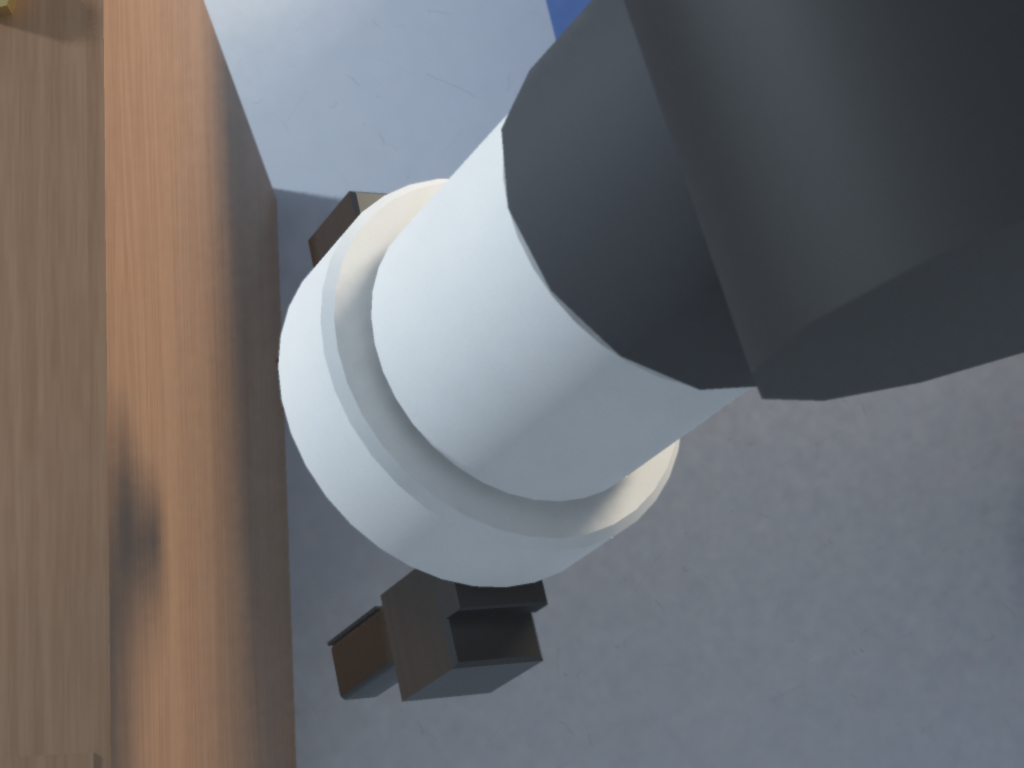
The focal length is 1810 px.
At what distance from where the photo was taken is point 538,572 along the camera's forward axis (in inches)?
14.21

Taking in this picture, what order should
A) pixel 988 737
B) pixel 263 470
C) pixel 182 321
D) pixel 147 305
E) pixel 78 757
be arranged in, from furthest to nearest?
pixel 988 737
pixel 263 470
pixel 182 321
pixel 147 305
pixel 78 757

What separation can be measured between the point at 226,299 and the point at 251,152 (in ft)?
0.36

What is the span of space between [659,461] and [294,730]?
37.4 cm

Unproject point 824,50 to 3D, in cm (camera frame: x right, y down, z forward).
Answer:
(3.9, -4.1, 22.5)

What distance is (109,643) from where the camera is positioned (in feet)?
1.25

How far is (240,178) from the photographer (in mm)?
643

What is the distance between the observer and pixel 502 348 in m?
0.31

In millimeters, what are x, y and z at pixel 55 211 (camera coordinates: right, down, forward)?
(-102, -38, 403)

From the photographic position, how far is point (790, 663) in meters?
0.71

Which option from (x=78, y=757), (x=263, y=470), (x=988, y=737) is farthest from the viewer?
(x=988, y=737)

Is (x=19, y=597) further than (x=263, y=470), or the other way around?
(x=263, y=470)

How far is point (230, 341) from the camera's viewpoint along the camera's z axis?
592 millimetres

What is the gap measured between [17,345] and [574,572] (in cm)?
36.2

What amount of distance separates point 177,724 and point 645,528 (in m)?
0.31

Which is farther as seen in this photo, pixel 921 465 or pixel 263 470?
pixel 921 465

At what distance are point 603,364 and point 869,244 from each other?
8.7 cm

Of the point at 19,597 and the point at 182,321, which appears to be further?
the point at 182,321

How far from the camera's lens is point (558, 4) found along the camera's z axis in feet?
2.43

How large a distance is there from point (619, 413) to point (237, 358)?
1.026 ft

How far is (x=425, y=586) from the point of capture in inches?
14.57

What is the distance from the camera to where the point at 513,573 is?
0.36m

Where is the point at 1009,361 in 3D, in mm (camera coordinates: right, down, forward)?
(204, -9, 743)
